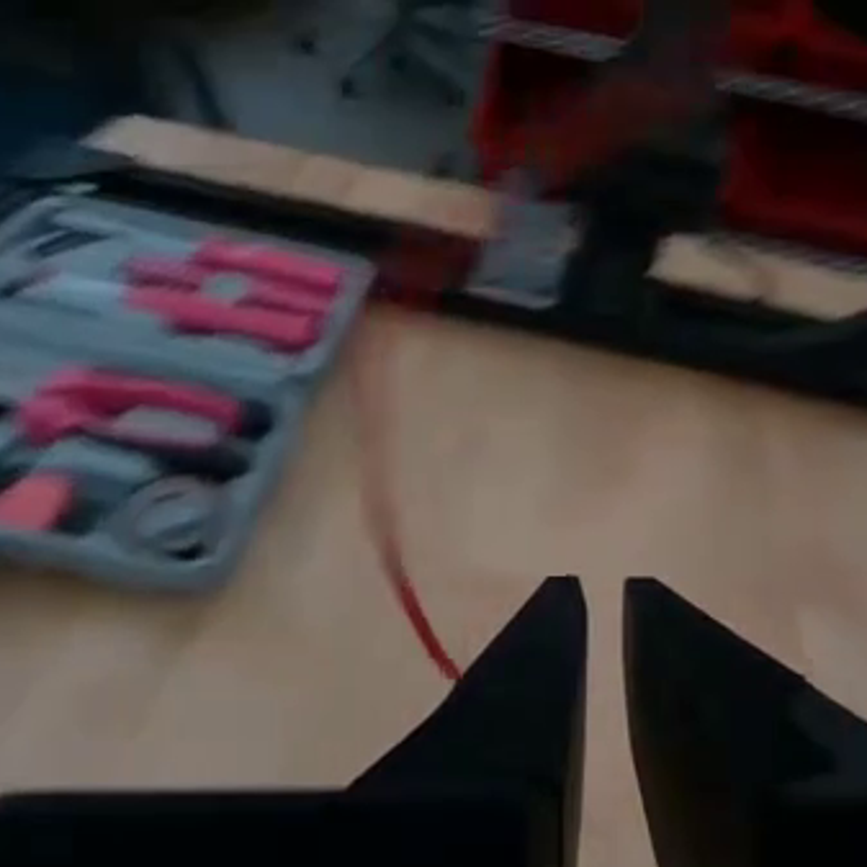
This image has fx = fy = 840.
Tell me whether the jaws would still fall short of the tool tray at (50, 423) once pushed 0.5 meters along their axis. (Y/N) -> N
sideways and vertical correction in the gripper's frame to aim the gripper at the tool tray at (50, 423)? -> To line the gripper up with the tool tray at (50, 423) in its own frame, it should move 8.9 inches left and 2.0 inches down.
